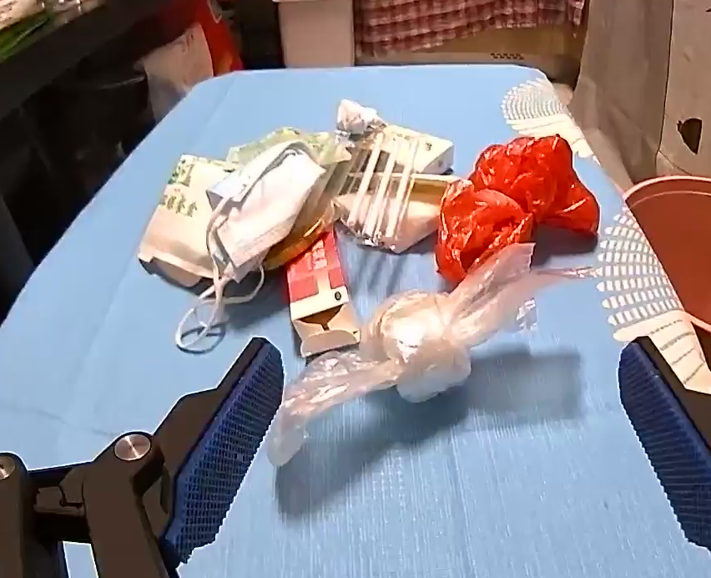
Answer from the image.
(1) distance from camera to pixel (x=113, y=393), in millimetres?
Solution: Roughly 272 mm.
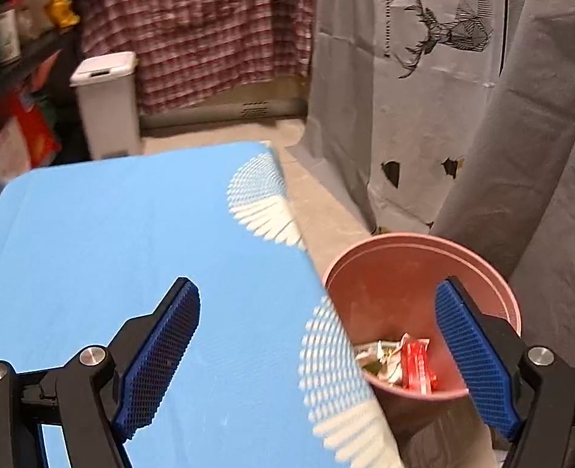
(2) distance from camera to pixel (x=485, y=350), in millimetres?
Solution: Roughly 78 mm.
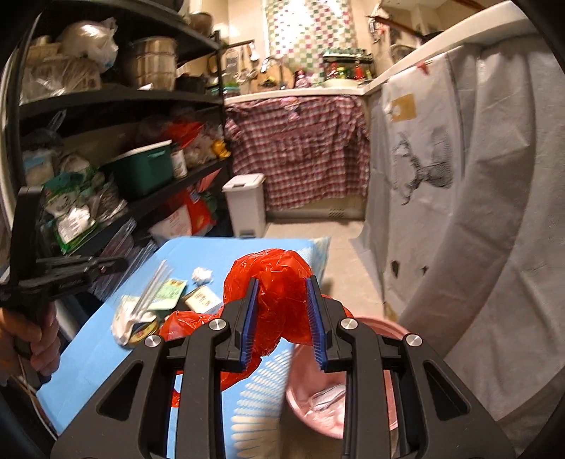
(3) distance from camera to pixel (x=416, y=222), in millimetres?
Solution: Roughly 442 mm.
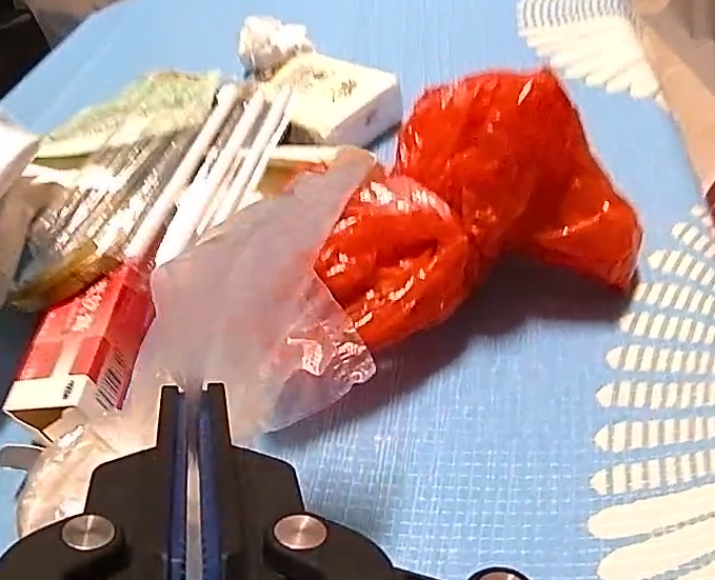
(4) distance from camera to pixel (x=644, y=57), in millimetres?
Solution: Roughly 320 mm.
